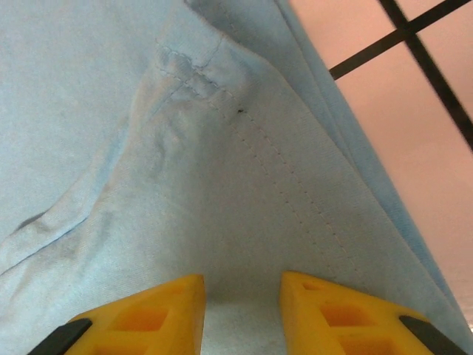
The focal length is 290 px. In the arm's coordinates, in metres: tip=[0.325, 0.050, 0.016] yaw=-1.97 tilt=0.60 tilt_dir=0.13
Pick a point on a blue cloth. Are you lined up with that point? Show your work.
Blue cloth: at (239, 174)
Where the gripper would land if lowered straight down: (245, 285)
Error right in the image ~ -0.001 m
Error up in the image ~ 0.036 m
Image right, in the arm's axes = (cos(yaw), sin(yaw)) = (cos(-1.97), sin(-1.97)) = (-0.389, -0.921)
Image up, in the arm's axes = (-sin(yaw), cos(yaw)) = (0.921, -0.389)
Move = error right * image right + error up * image up = -0.001 * (-0.389, -0.921) + 0.036 * (0.921, -0.389) = (0.034, -0.013) m
Goal = tip + move = (0.325, 0.050) + (0.034, -0.013) = (0.359, 0.037) m
Length of the move = sqrt(0.034**2 + (-0.013)**2) = 0.036 m
Lined up (within 0.02 m)? 0.036 >= 0.02, so no
